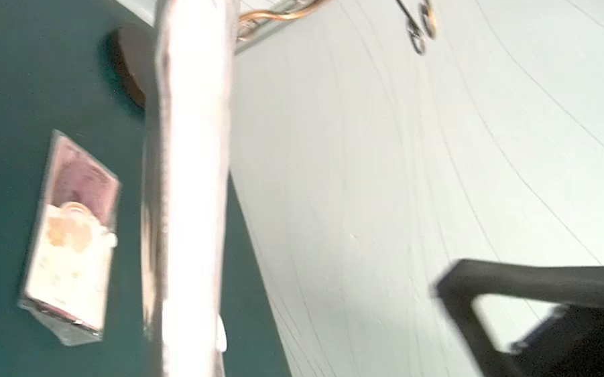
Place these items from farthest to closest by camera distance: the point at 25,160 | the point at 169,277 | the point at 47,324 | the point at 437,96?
the point at 437,96 → the point at 25,160 → the point at 47,324 → the point at 169,277

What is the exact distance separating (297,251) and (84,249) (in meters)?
0.488

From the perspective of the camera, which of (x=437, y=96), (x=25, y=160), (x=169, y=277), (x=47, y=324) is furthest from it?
(x=437, y=96)

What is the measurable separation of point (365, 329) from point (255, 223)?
24.7 centimetres

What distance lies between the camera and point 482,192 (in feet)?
2.509

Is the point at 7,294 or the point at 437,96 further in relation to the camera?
the point at 437,96

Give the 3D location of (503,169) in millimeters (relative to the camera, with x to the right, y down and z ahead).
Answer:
(272, -24, 761)

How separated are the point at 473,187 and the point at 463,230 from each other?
0.203ft

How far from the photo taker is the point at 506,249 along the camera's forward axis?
750 mm

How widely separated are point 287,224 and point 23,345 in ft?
1.885

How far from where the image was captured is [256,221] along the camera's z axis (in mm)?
835

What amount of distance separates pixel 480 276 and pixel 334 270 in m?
0.644

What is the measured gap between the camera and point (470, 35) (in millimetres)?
788

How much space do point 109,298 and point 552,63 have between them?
68.0 cm

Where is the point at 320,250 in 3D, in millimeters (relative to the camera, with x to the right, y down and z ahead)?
(22, 100, 808)

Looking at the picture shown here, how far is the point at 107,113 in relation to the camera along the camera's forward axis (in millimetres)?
475

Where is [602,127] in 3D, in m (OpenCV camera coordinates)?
(0.376, -0.072, 0.737)

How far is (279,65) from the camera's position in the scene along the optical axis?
33.81 inches

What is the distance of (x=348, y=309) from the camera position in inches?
31.09

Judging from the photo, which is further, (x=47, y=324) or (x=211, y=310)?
(x=47, y=324)

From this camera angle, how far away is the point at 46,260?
31.5 centimetres

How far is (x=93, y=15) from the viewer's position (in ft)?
1.696

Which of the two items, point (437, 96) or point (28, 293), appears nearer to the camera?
point (28, 293)
